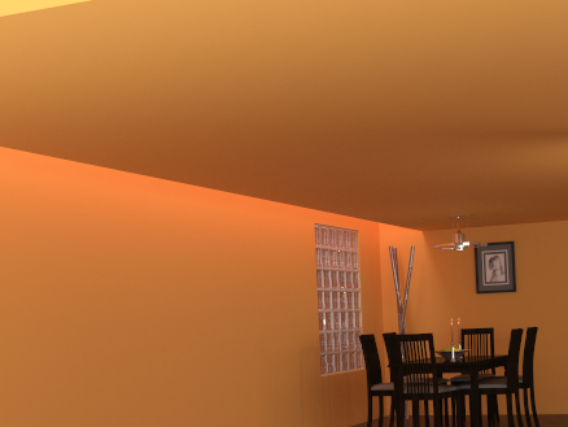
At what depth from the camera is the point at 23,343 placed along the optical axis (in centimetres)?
563

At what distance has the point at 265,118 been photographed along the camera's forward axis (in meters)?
4.55

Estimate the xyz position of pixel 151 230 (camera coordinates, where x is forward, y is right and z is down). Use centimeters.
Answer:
(690, -80, 10)

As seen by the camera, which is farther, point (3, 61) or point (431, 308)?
point (431, 308)

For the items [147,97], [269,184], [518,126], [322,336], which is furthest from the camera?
[322,336]

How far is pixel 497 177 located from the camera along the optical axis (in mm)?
6797

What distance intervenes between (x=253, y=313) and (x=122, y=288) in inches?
70.4

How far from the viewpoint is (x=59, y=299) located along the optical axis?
5944 mm

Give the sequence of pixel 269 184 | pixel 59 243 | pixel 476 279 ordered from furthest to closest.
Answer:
pixel 476 279, pixel 269 184, pixel 59 243

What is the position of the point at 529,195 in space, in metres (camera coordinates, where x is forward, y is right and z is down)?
(7.92, 1.68, -0.12)

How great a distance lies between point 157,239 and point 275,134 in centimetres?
221

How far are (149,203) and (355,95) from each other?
2967 millimetres

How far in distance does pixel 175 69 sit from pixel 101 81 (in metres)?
0.28

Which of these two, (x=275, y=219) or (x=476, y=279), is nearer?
(x=275, y=219)

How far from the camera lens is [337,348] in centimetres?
972

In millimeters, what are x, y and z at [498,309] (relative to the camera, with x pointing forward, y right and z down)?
(10417, 1948, 872)

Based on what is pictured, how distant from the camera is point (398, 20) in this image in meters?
3.16

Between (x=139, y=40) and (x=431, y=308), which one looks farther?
(x=431, y=308)

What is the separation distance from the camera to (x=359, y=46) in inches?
135

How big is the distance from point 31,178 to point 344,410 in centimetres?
465

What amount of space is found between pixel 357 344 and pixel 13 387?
5053 millimetres

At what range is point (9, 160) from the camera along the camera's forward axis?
223 inches

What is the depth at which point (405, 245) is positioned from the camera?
425 inches
